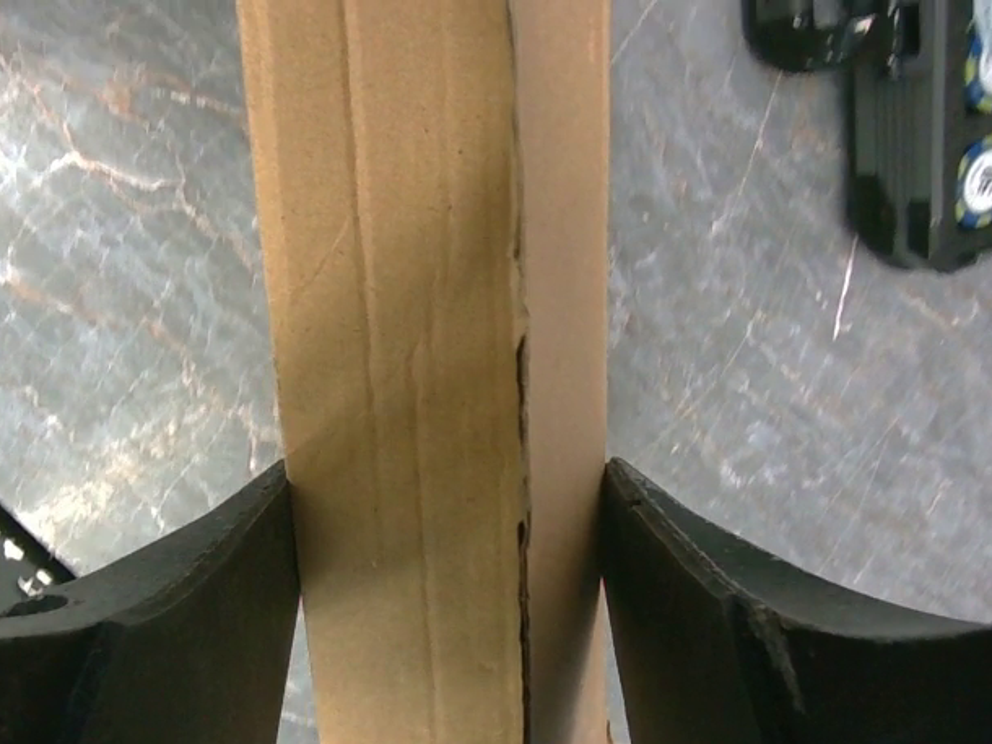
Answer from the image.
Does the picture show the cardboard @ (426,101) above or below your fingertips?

Above.

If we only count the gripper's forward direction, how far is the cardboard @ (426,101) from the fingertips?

Roughly 2.0 centimeters.

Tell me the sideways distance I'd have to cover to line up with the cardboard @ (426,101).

Left 0.3 centimeters.

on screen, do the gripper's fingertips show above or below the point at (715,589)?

Above.

